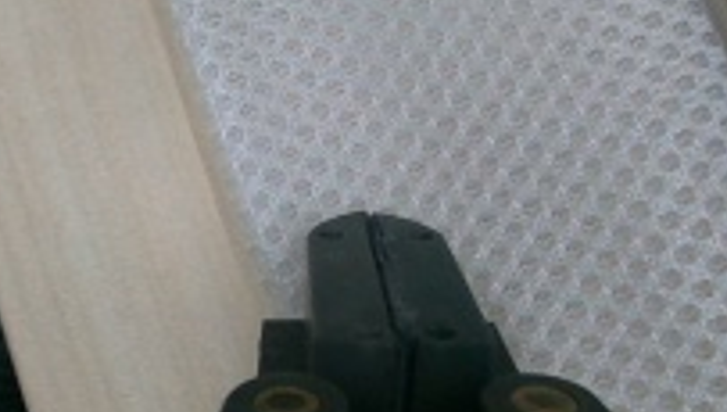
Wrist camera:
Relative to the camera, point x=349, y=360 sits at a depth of 7.4 cm.
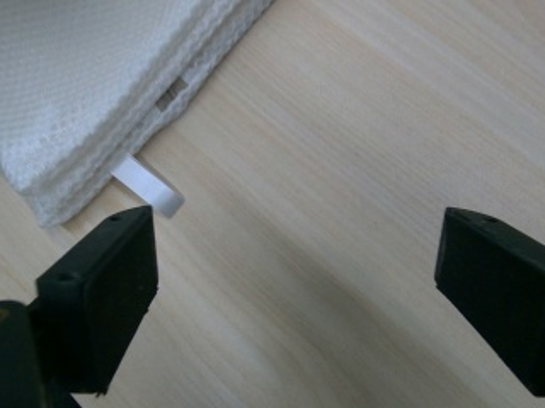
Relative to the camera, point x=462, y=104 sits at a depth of 14.6 cm.
